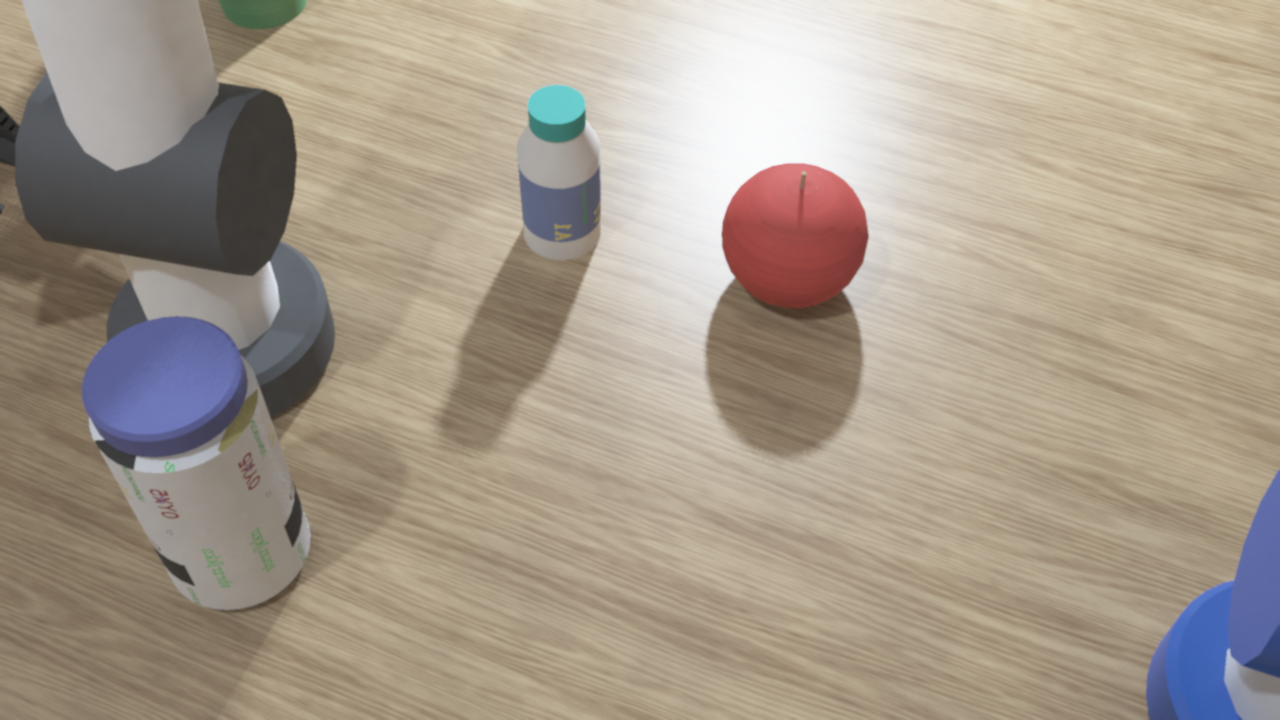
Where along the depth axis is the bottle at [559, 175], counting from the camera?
Looking through the camera, the bottle at [559, 175] is about 70.2 cm away.
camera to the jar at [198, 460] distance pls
From where the picture was taken, the jar at [198, 460] is about 52.4 cm away.
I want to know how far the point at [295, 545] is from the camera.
Seen from the camera, the point at [295, 545] lies at a depth of 61.4 cm.
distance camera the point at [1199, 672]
Looking through the camera, the point at [1199, 672] is about 57.2 cm away.
